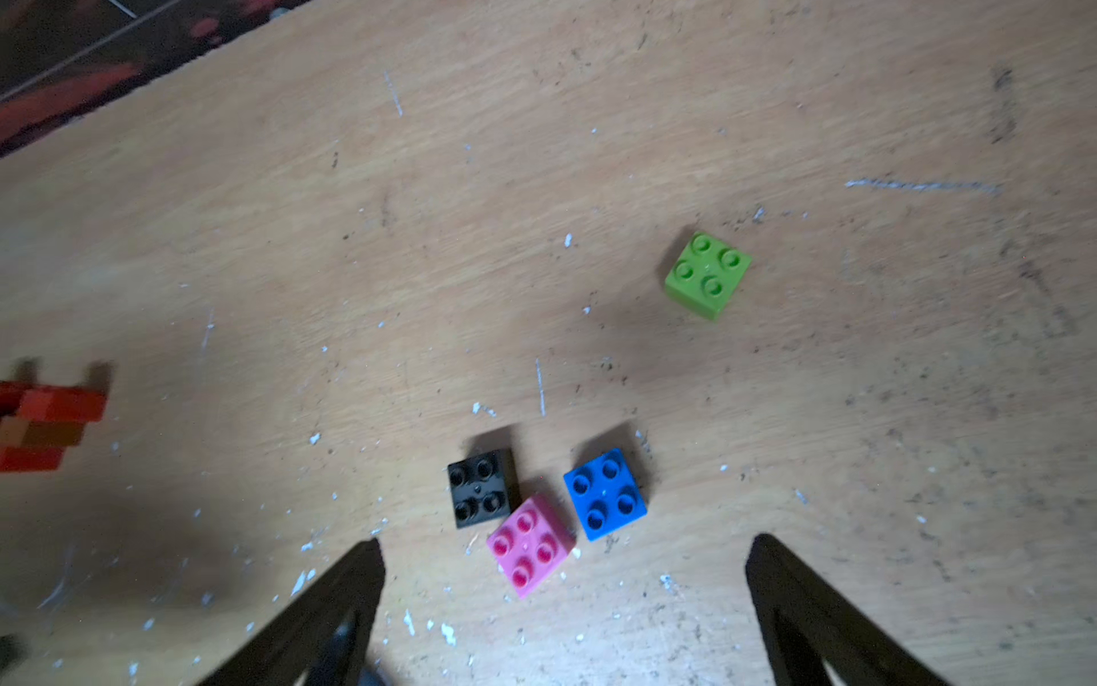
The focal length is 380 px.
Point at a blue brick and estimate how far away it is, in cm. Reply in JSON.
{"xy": [603, 491], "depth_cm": 18.7}
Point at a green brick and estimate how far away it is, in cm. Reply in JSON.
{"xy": [710, 267], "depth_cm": 19.8}
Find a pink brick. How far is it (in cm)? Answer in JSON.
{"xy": [531, 544], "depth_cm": 19.0}
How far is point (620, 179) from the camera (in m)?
0.24
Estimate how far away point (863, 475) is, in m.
0.18
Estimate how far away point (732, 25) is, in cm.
24.9
